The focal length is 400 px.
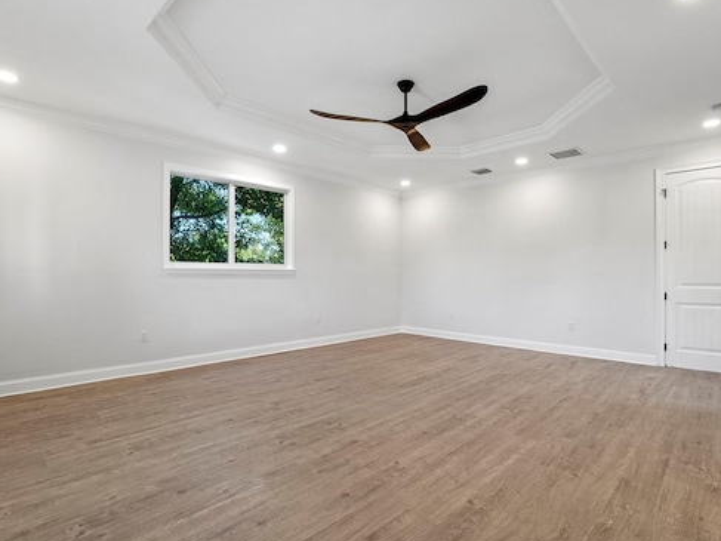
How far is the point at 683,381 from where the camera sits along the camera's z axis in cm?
401

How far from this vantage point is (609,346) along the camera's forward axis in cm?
510

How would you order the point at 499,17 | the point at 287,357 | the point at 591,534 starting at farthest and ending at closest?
1. the point at 287,357
2. the point at 499,17
3. the point at 591,534

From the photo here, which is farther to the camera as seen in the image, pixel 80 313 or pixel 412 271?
pixel 412 271

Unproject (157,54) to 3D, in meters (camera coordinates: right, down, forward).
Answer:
(-1.48, -1.59, 3.02)

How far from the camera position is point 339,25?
2807mm

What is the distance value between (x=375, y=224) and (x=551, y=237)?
2951mm

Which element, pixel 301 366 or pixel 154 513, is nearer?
pixel 154 513

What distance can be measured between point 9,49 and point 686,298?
6.85 meters

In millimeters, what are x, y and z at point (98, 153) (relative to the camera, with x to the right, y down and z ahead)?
(-2744, -1230, 4349)

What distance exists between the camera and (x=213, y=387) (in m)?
4.01

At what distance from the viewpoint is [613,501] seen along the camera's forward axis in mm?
1890

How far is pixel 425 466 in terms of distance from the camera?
229 centimetres

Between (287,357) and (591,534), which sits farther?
(287,357)

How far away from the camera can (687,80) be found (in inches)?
124

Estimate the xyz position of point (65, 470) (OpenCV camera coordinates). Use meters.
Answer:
(-1.66, 1.13, 2.35)

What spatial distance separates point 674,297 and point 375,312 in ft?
14.3

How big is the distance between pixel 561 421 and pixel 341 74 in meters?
3.34

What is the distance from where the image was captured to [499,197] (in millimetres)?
6257

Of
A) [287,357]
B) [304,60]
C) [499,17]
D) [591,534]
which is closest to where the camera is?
[591,534]

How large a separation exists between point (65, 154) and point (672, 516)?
5501 millimetres

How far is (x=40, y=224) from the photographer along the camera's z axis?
13.2 feet

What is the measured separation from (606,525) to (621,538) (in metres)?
0.09
